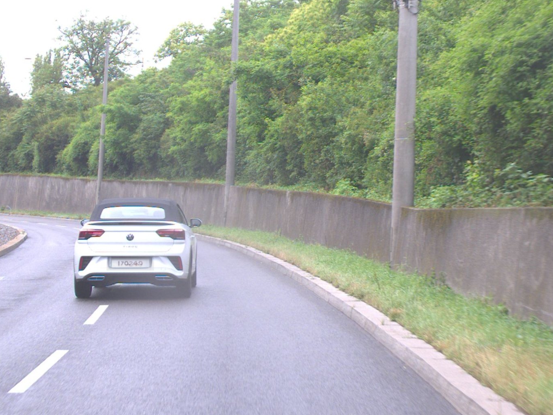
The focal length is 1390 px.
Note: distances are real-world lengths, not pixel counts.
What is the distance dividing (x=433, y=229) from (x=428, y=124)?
3.23 m

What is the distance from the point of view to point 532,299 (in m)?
15.0

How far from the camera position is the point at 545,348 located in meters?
11.9

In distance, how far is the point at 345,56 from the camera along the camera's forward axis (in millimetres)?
45204

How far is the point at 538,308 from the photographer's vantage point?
14.6 metres

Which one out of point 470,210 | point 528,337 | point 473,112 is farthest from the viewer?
point 473,112

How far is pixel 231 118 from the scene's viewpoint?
216ft

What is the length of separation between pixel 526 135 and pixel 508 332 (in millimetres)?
7169

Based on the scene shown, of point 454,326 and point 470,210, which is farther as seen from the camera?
point 470,210

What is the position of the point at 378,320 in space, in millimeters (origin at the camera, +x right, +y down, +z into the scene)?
(1181, 1303, 16151)

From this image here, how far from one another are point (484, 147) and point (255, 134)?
3954 centimetres

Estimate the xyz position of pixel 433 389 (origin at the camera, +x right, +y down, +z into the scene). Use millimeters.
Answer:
(1244, 1433, 11020)

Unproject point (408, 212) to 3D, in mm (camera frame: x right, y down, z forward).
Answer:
(2307, 89, 24309)

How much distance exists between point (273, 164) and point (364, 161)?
1900 cm

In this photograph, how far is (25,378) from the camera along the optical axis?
11.5 m

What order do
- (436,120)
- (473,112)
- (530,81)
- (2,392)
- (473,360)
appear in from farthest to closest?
1. (436,120)
2. (473,112)
3. (530,81)
4. (473,360)
5. (2,392)

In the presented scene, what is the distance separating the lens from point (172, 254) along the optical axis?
19950 mm

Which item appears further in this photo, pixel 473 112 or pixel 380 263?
pixel 380 263

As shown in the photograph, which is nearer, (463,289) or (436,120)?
(463,289)

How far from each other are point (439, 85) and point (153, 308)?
35.9ft

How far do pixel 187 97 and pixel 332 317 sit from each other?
55.6 meters

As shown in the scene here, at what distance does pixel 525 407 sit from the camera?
9102 mm

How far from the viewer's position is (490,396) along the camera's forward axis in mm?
9833
